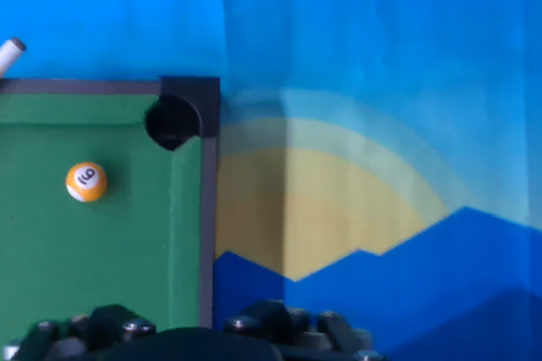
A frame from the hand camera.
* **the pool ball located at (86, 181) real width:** 2.5 centimetres.
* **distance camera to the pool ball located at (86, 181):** 34.0 centimetres.
